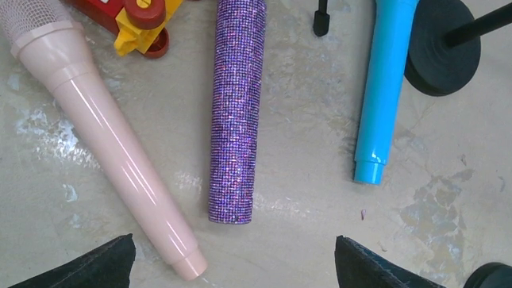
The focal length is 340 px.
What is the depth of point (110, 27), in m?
0.253
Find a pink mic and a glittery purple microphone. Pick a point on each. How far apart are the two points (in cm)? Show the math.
Pink mic: pixel (43, 32), depth ≈ 21.5 cm
Glittery purple microphone: pixel (229, 147), depth ≈ 27.0 cm
Offset in the image plane ≈ 13.4 cm
Depth offset = 27.0 - 21.5 = 5.5 cm
Total distance = √(offset in the image plane² + depth offset²) = √(13.4² + 5.5²) = 14.5 cm
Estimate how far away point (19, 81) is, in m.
0.254
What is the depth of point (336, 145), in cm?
34.0
